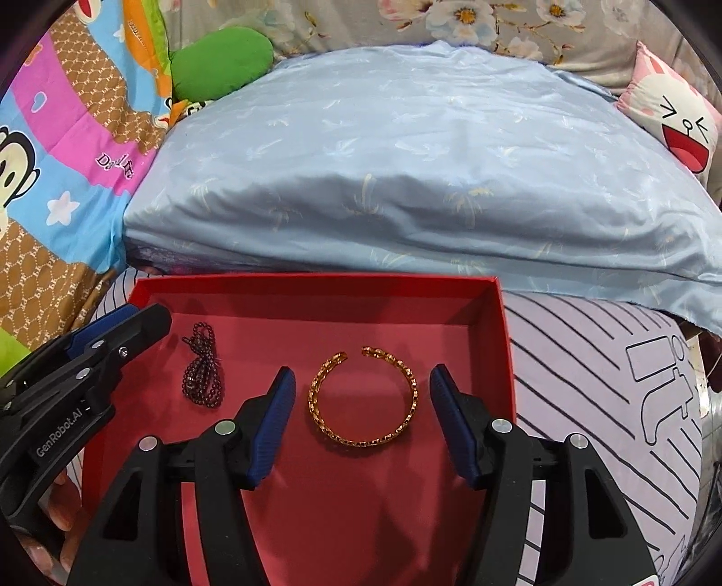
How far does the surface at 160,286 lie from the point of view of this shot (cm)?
Estimated at 17.1 cm.

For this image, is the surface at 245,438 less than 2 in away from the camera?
No.

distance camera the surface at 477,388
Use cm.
Looks like 13.6 cm.

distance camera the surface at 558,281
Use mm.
It's 242 mm away.

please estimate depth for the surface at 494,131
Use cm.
Around 24.2 cm.

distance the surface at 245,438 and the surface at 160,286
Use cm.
Estimated: 16.4 cm.

